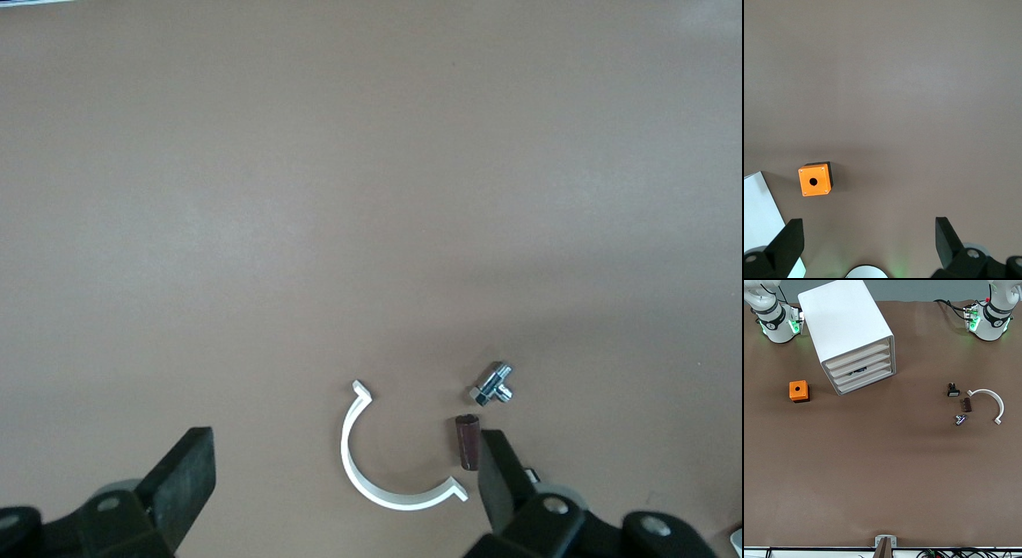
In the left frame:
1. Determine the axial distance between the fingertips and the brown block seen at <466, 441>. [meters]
0.370 m
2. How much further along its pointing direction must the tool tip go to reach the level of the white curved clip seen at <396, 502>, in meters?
0.374 m
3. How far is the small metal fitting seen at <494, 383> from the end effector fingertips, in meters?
0.416 m
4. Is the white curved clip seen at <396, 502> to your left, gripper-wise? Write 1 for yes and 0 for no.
0
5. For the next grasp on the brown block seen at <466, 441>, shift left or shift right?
right
